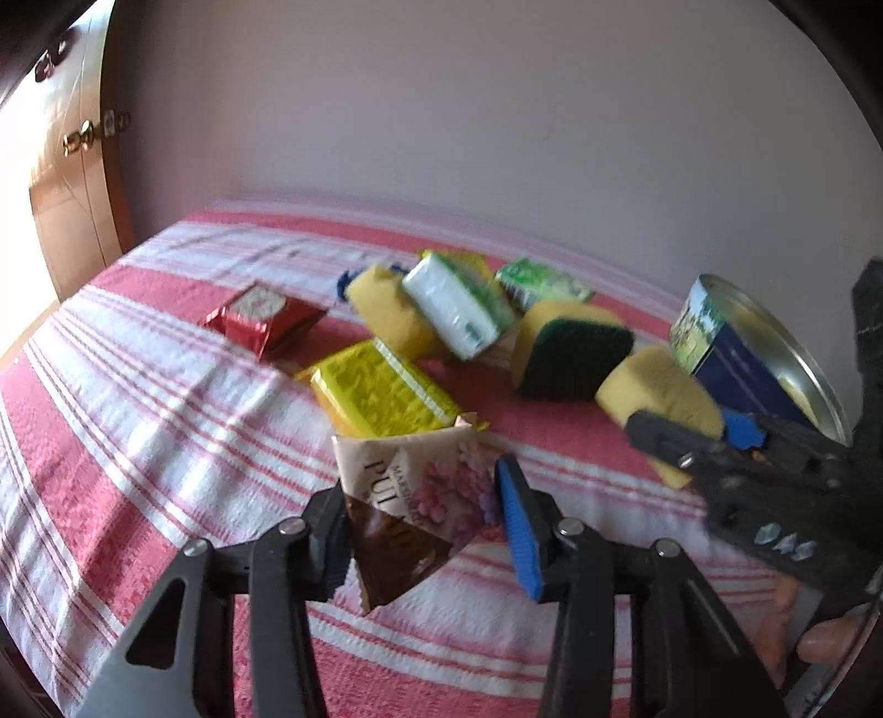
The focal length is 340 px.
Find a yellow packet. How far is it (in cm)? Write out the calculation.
Pixel: (372, 395)
Edge pixels: (337, 429), (415, 367)
Size in the image = √((415 − 337)² + (429 − 367)²) = 100 px
True size ≈ 4.8 cm
Depth = focal length × true size / size in the image = 340 × 4.8 / 100 = 16.3 cm
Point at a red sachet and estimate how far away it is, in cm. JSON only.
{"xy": [259, 317], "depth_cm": 17.0}
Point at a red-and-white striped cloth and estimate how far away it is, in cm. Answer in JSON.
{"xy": [145, 434], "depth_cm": 12.8}
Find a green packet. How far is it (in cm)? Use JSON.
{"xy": [525, 280], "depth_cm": 23.9}
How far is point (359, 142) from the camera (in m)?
0.356
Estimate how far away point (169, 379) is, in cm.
15.6
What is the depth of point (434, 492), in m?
0.096
